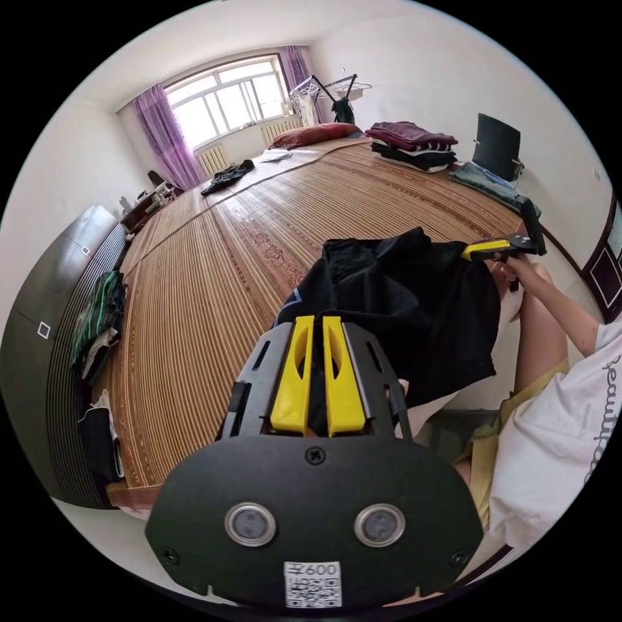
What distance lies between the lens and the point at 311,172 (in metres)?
0.768

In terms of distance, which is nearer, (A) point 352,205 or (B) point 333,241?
(B) point 333,241

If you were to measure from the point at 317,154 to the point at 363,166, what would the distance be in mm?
413

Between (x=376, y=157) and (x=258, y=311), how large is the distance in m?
0.996

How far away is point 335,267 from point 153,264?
2.836ft

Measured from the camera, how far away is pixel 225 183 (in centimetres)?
93.8

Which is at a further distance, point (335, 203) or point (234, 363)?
point (335, 203)

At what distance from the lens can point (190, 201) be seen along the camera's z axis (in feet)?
3.339

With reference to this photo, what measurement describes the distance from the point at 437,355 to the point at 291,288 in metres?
0.327

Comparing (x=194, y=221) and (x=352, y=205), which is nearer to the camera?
(x=352, y=205)

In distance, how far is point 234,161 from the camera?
3116mm

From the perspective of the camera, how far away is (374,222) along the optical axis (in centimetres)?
48.7

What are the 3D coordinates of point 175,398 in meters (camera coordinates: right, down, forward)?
(-0.314, 0.187, 0.316)

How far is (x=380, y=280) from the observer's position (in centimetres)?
29.9

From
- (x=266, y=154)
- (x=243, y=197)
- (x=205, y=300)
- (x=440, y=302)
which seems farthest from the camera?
(x=266, y=154)

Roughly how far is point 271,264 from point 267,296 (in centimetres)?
10.4

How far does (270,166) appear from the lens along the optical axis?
0.978 m

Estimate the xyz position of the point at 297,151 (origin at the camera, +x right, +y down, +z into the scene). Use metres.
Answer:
(-0.132, -1.229, 1.036)

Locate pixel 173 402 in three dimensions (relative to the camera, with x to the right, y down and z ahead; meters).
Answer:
(-0.321, 0.196, 0.312)

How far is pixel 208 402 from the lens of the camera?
307 millimetres

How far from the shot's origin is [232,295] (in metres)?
0.439

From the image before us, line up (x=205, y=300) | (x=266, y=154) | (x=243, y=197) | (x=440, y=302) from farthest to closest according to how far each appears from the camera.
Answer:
(x=266, y=154), (x=243, y=197), (x=205, y=300), (x=440, y=302)

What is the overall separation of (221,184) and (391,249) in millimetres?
1228
